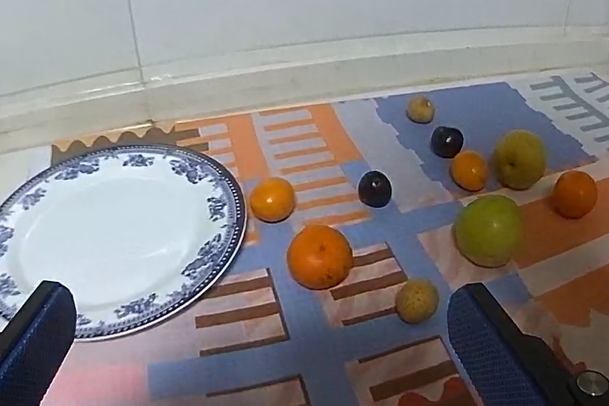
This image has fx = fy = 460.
Input: Would a hand coming straight in from the left edge of the frame pass the small orange located at (318, 254)'s horizontal position before reaching the small yellow fruit located at (418, 294)'s?
Output: yes
Input: Turn this picture through a half turn: is the small yellow fruit located at (418, 294) then on the left or right of it?
Output: left
Input: If the camera turned away from the plate located at (135, 227) by mistake, from which edge of the view would the plate located at (135, 227) leave, left or right?
Output: left
